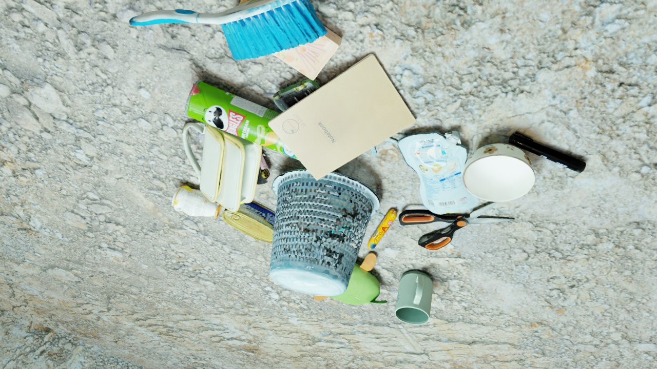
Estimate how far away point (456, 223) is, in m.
0.962
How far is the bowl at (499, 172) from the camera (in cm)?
79.7
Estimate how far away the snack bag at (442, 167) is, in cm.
85.7
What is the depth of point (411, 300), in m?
1.081
